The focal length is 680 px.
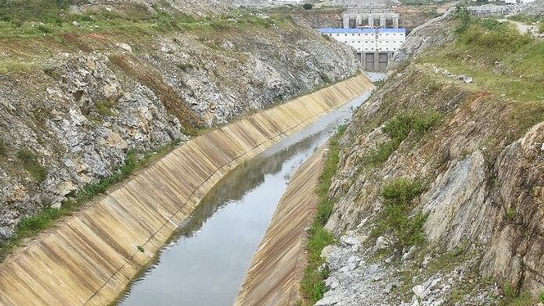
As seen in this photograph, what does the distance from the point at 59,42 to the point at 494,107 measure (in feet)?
165

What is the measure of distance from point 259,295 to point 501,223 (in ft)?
55.3

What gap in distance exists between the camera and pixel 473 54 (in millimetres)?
61429

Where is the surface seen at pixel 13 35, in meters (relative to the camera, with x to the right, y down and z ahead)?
(-24.34, -11.12, 66.46)

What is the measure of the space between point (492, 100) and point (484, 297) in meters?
15.1

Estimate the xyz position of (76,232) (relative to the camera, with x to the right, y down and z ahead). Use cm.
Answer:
(-1230, 505, 4393)

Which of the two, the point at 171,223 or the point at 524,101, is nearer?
the point at 524,101

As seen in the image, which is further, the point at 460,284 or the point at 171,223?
the point at 171,223

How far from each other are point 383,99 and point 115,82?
2534 cm

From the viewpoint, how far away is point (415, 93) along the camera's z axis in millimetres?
49434

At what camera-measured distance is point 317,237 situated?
4017cm

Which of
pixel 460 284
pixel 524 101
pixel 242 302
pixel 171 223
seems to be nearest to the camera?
pixel 460 284

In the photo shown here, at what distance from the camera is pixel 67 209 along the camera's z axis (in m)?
46.1

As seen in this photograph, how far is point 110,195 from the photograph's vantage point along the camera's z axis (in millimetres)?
50504

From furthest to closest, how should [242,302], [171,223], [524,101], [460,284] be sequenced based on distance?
[171,223], [242,302], [524,101], [460,284]

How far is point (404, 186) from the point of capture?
3574 cm

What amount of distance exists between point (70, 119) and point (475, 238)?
3696 centimetres

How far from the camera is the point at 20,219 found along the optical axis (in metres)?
42.1

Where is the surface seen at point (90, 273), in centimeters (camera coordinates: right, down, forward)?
(-1088, 728, 4158)

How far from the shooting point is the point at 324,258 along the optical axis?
119 feet

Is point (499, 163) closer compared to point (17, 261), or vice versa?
point (499, 163)

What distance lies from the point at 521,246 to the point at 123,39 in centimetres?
6618

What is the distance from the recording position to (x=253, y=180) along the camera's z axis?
7026cm
